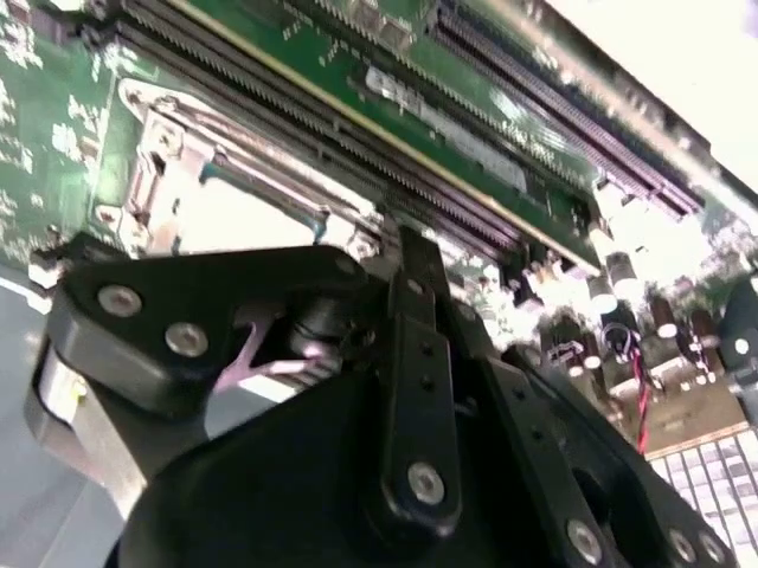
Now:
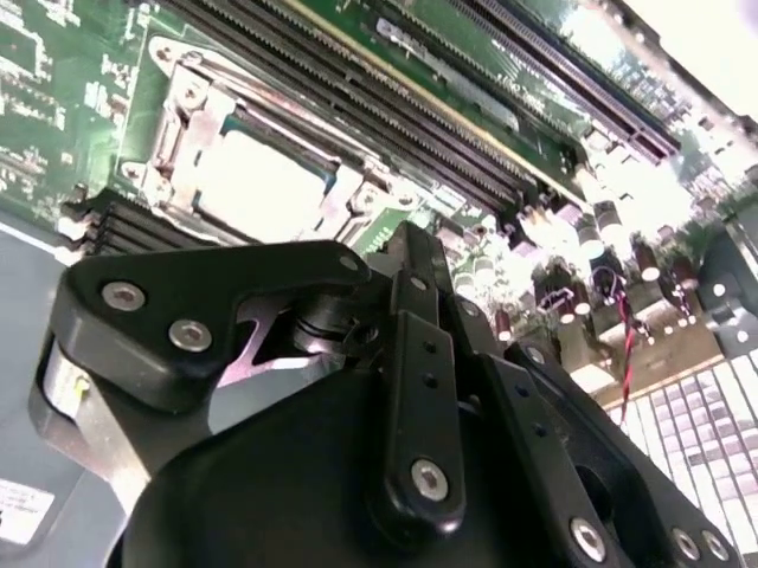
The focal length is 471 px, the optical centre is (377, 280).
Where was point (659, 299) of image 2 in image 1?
[675, 356]
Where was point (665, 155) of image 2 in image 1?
[687, 213]
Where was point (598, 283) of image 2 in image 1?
[610, 339]
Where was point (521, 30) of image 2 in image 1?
[529, 79]
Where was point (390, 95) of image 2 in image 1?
[383, 145]
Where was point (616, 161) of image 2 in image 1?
[632, 213]
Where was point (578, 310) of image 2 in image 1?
[588, 364]
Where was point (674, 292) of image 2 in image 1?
[691, 346]
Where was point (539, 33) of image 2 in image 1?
[549, 83]
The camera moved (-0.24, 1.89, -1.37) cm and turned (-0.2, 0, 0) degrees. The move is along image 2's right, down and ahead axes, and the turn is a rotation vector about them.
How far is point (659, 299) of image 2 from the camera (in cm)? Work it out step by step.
In image 1: (675, 356)
Lens distortion: small
With the camera's turn undone = (675, 356) rotated by (0.2, 0, 0) degrees = (675, 354)
Shift in y = 354 - 299 = 55 px
Pixels from centre = 354 - 280 = 74 px
Depth = (focal length × move down - pixels from centre × move ahead) / shift = (471 × 1.89 - 74 × (-1.37)) / 55 = (890.19 - (-101.38)) / 55 = 991.57 / 55 = 18.0 cm
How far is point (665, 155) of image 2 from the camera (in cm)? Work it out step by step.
In image 1: (687, 213)
Lens distortion: small
With the camera's turn undone = (687, 213) rotated by (0.2, 0, 0) degrees = (687, 211)
Shift in y = 211 - 155 = 56 px
Pixels from centre = 211 - 280 = -69 px
Depth = (focal length × move down - pixels from centre × move ahead) / shift = (471 × 1.89 - (-69) × (-1.37)) / 56 = (890.19 - 94.53) / 56 = 795.66 / 56 = 14.2 cm
